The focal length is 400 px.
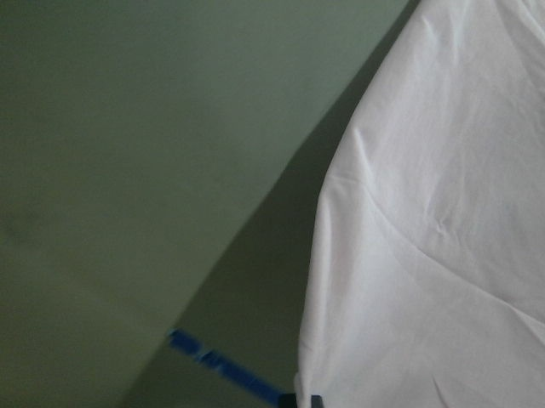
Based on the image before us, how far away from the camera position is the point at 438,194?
24.7cm

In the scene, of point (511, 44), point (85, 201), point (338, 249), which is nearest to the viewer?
point (338, 249)

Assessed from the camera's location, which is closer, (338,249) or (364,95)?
(338,249)

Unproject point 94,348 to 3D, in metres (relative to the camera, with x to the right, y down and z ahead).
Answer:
(-0.104, 0.082, 0.229)

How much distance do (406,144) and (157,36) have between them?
163 mm

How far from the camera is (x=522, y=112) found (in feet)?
0.831

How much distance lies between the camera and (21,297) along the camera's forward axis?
225 mm

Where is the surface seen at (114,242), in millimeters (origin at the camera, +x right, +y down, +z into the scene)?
(-92, 21, 230)

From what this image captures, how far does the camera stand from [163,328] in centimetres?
23.3

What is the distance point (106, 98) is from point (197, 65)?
0.182 ft

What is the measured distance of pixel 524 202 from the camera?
9.91 inches

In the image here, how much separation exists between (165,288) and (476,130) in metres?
0.215

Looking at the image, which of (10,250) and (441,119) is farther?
(441,119)

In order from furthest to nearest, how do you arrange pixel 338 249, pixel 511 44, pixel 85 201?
1. pixel 511 44
2. pixel 85 201
3. pixel 338 249

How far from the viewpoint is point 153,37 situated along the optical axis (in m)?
0.232

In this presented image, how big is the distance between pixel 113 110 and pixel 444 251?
8.44 inches

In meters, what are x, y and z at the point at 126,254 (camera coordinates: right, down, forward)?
(-0.085, 0.028, 0.231)

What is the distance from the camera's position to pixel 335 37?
0.794 ft

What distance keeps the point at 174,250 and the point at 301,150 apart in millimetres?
97

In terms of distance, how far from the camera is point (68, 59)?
227 mm

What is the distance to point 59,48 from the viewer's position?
0.743 ft

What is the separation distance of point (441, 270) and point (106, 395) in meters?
0.212

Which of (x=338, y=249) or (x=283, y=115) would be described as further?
(x=283, y=115)
